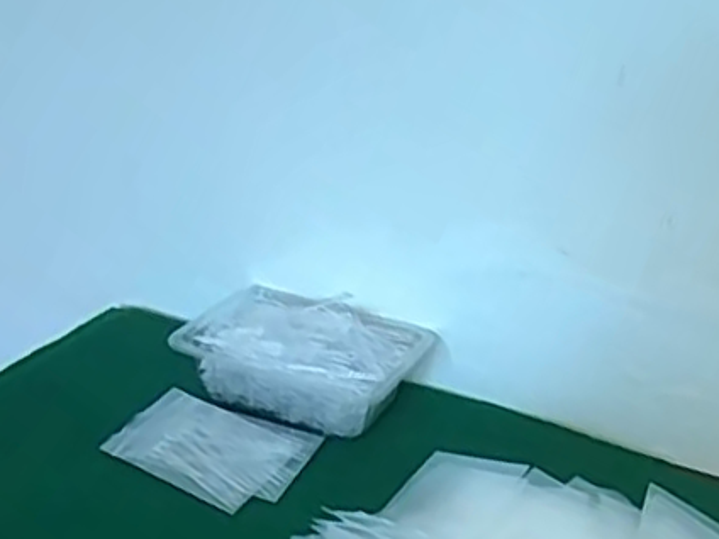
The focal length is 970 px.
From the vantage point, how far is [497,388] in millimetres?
779

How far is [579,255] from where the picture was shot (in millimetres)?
850

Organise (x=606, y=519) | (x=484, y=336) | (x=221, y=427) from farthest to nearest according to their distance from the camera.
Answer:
1. (x=484, y=336)
2. (x=221, y=427)
3. (x=606, y=519)

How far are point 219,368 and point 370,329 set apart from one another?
0.400ft

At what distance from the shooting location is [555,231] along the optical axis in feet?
2.83

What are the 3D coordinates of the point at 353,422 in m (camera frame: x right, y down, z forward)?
(-0.004, 0.111, 0.699)

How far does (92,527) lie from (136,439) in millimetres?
77

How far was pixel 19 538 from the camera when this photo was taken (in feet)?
2.20

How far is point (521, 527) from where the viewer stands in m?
0.57

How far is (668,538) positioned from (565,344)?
25.0 centimetres

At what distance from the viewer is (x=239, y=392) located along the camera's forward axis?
29.01 inches

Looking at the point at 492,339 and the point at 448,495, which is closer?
the point at 448,495

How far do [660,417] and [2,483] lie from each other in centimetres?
49.3

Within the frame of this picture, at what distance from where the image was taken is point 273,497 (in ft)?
2.12

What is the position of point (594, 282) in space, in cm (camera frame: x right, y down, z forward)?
(20.3, 1.1, 83.7)

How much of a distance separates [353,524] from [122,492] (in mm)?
210

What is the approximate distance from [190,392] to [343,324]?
130mm

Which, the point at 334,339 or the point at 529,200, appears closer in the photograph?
the point at 334,339

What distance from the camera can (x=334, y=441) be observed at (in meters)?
0.70

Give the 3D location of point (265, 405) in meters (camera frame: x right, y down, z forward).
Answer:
(-0.071, 0.103, 0.728)

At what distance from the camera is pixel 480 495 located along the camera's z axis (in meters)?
0.61

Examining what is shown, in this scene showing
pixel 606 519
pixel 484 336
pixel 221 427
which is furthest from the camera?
pixel 484 336

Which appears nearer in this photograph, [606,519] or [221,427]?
[606,519]
